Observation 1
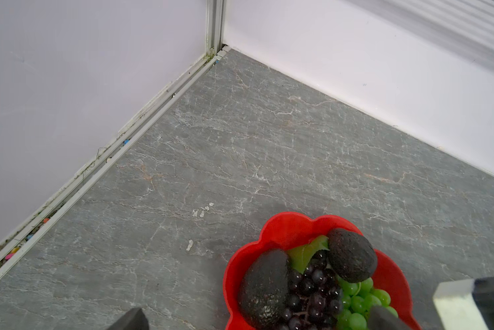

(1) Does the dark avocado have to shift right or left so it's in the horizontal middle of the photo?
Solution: left
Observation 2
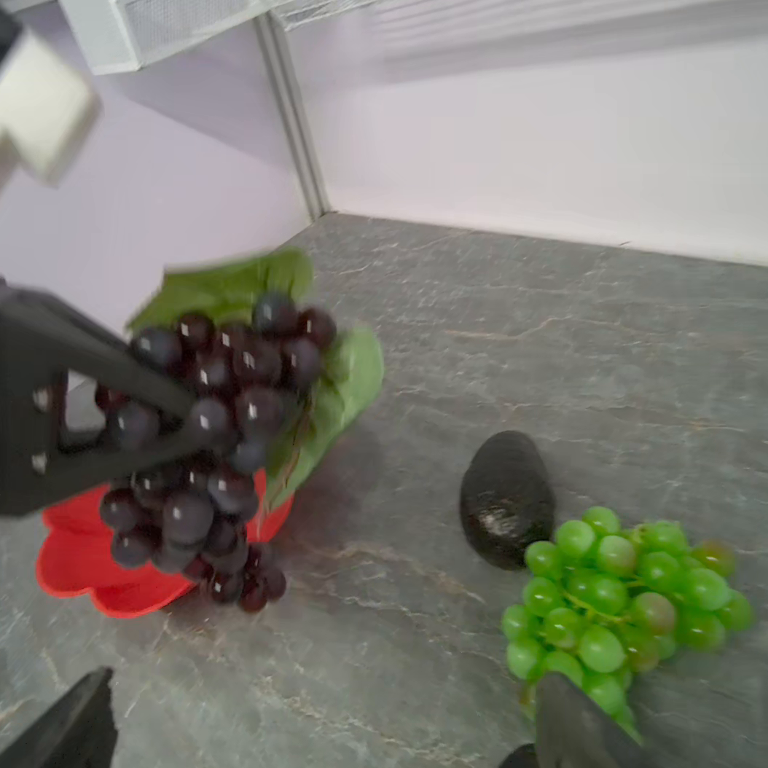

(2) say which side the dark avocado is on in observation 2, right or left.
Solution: right
